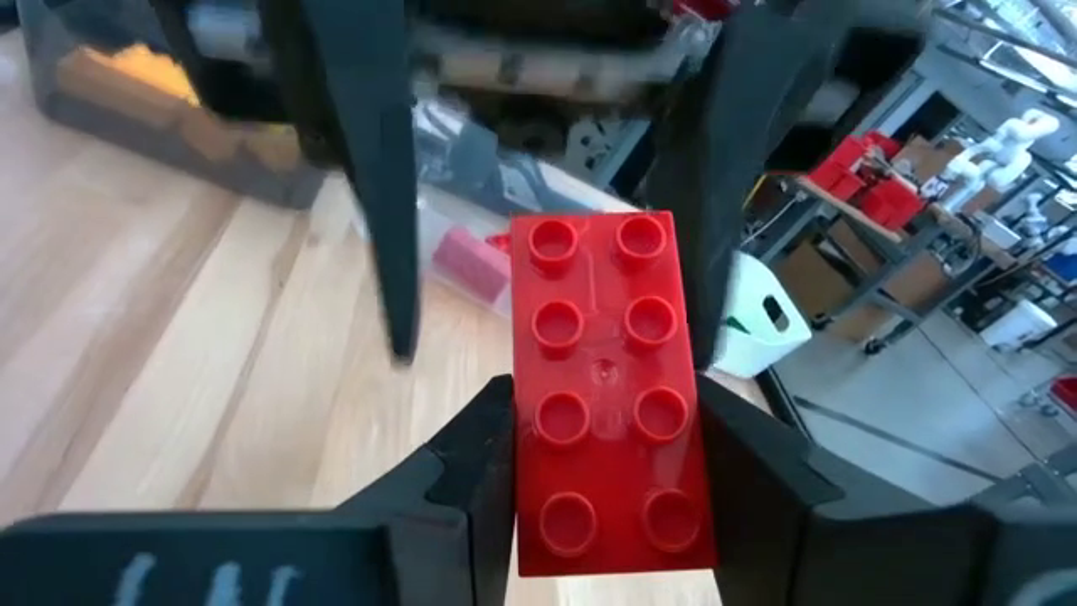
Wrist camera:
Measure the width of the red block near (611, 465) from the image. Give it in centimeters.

3 cm

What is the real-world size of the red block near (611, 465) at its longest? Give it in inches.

2 in

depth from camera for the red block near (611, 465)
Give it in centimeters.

9 cm

